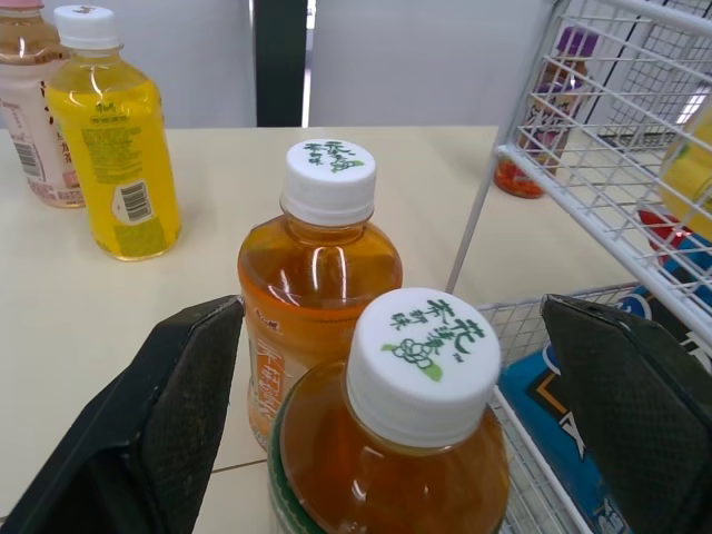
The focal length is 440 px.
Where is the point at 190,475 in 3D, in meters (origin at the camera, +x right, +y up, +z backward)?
(-0.027, -0.033, -0.070)

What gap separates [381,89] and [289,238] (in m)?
0.62

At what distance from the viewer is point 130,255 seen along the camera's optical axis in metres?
0.31

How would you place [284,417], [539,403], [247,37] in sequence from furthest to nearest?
[247,37] → [539,403] → [284,417]

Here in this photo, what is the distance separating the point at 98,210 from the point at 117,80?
8.5cm

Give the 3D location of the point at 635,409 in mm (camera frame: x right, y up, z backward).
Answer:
(44, -22, -69)

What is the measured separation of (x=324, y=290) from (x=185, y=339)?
7.4 centimetres

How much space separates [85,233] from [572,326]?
354mm

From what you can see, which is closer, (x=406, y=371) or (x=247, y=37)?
(x=406, y=371)

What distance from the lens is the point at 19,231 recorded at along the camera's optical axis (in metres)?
0.33

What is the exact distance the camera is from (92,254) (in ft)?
1.05

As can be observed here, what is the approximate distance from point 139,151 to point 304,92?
1.446ft

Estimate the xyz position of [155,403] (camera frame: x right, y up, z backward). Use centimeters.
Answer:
(-2.8, -1.8, -6.1)

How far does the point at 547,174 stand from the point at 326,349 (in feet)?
0.34

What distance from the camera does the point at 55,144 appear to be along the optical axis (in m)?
0.32

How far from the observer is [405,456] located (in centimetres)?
8.9

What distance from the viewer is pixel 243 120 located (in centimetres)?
68.5

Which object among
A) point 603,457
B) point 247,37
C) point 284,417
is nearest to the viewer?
point 603,457

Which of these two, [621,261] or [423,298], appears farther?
[621,261]

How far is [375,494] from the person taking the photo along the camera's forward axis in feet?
0.30

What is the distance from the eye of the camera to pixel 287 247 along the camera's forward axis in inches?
5.87

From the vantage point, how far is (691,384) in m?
0.06
